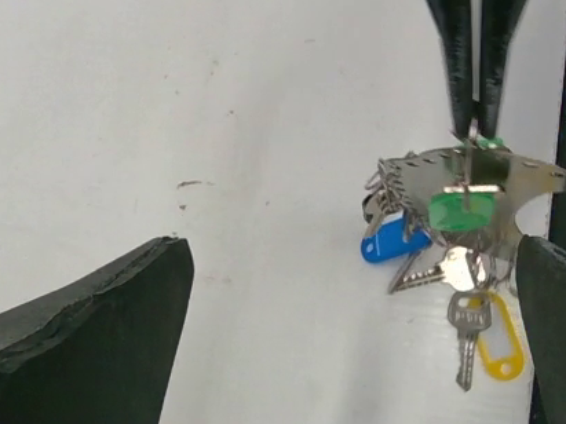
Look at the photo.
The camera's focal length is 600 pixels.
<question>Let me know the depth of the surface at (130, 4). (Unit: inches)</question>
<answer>18.2 in</answer>
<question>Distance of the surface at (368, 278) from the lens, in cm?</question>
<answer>35.5 cm</answer>
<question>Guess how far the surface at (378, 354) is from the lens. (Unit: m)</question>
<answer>0.345 m</answer>
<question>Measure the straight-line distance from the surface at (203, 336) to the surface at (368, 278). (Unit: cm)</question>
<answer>11.1 cm</answer>
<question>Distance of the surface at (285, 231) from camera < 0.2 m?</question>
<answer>no</answer>
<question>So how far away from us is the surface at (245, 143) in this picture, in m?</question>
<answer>0.404 m</answer>
